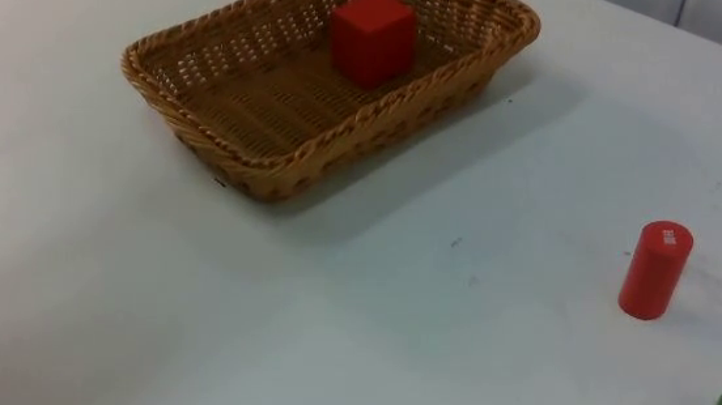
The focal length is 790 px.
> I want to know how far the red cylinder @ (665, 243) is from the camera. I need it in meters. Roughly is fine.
0.46 meters
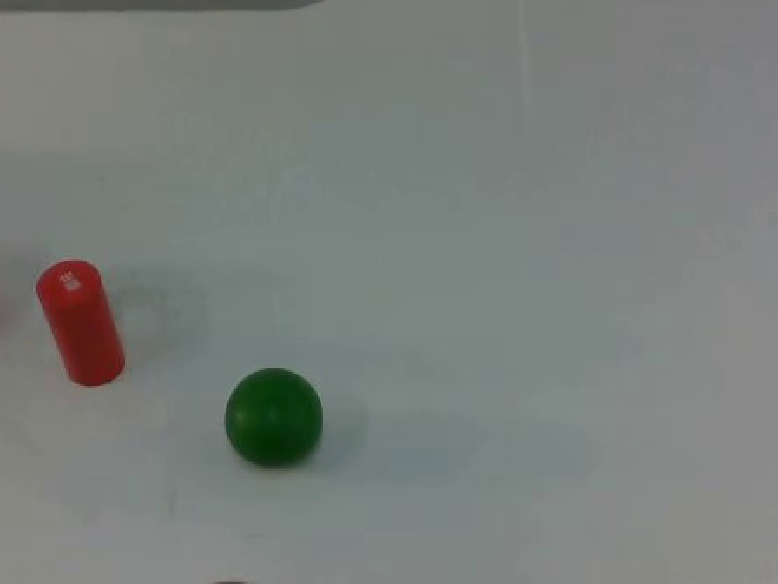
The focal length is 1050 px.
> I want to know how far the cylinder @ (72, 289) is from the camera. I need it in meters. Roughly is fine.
0.47 meters
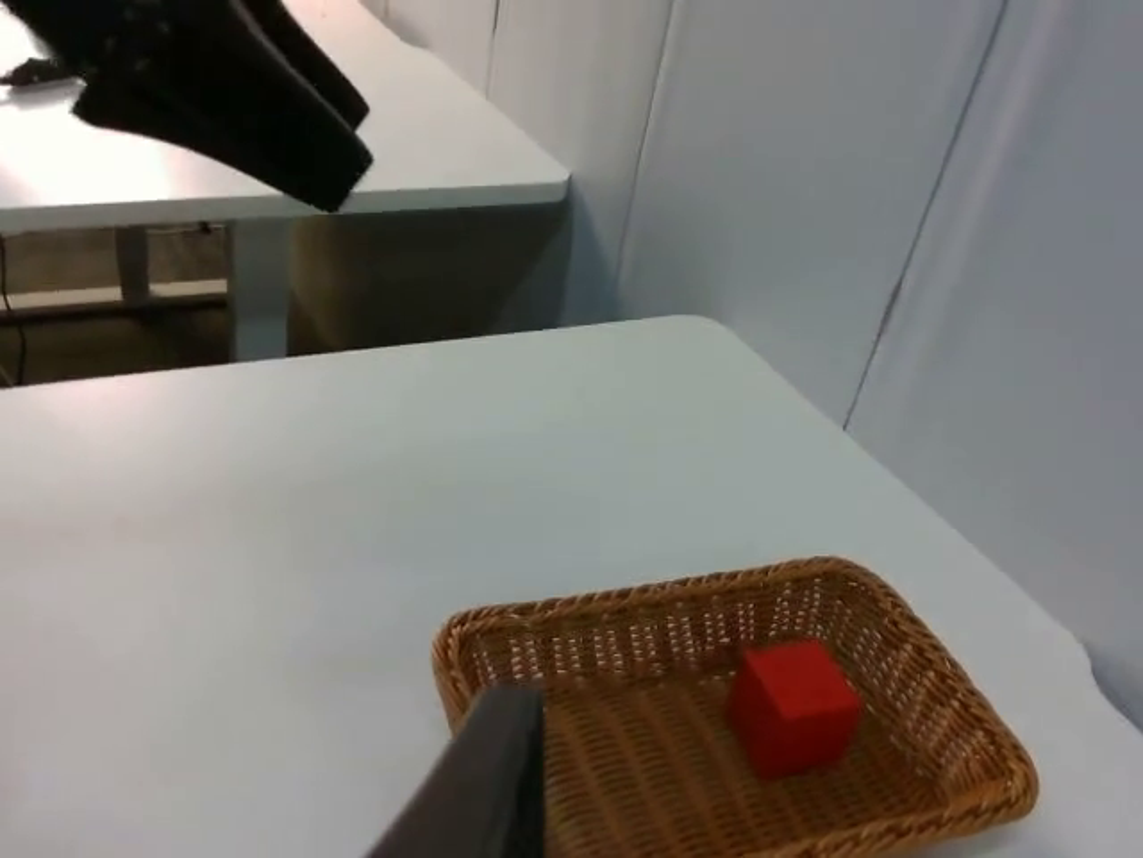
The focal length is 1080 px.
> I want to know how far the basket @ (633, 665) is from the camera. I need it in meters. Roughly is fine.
0.65 meters
